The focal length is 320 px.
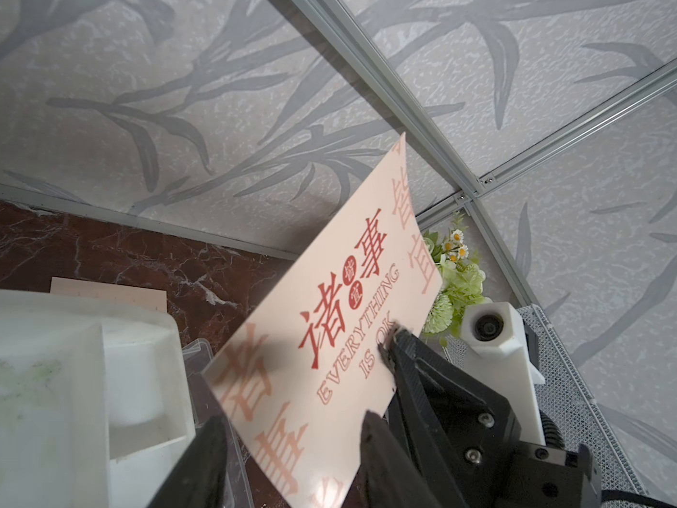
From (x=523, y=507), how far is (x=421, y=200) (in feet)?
2.28

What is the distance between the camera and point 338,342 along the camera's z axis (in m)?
0.14

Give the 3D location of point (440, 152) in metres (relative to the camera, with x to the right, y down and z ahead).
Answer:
(0.175, -0.169, 0.602)

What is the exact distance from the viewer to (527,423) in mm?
205

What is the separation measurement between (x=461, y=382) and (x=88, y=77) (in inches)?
16.38

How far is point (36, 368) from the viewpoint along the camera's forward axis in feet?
0.50

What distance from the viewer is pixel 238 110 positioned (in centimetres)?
40.6

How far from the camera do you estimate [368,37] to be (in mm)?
374

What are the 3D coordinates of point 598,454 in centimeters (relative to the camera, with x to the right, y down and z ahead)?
(43.4, 31.8, 62.6)

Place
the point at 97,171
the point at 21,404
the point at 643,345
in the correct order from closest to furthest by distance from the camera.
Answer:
the point at 21,404, the point at 97,171, the point at 643,345

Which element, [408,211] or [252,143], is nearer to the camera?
[408,211]

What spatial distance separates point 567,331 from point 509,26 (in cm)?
52.9

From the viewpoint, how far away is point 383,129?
546 mm

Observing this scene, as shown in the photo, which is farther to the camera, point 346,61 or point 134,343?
point 346,61

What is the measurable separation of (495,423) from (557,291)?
2.092 feet

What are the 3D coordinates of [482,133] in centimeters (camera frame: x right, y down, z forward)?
(26.5, -21.3, 65.2)

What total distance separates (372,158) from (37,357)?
54.4 cm

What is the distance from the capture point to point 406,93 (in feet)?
1.50

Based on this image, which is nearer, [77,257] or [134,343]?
[134,343]

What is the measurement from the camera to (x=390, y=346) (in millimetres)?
164

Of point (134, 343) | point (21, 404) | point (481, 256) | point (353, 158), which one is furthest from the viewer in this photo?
point (481, 256)

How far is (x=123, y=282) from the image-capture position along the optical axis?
40.8 cm

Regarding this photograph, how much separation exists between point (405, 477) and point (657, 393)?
2.535 ft
